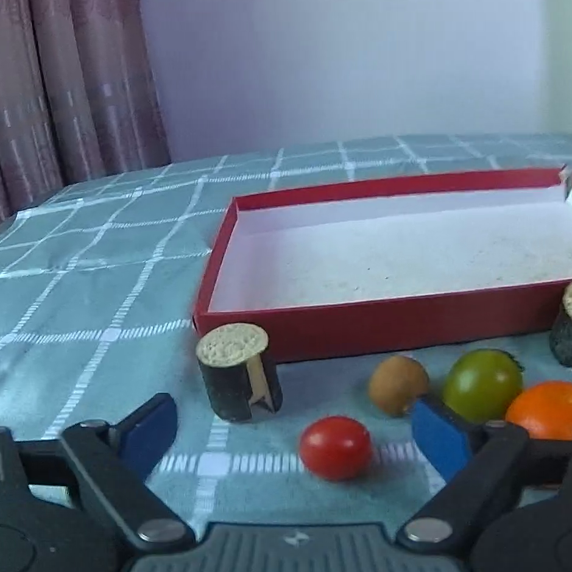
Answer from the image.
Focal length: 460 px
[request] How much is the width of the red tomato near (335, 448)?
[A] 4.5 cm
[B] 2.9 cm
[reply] [B] 2.9 cm
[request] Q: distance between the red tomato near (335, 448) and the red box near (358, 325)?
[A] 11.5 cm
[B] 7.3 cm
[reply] [B] 7.3 cm
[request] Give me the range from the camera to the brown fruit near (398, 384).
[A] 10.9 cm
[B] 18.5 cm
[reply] [B] 18.5 cm
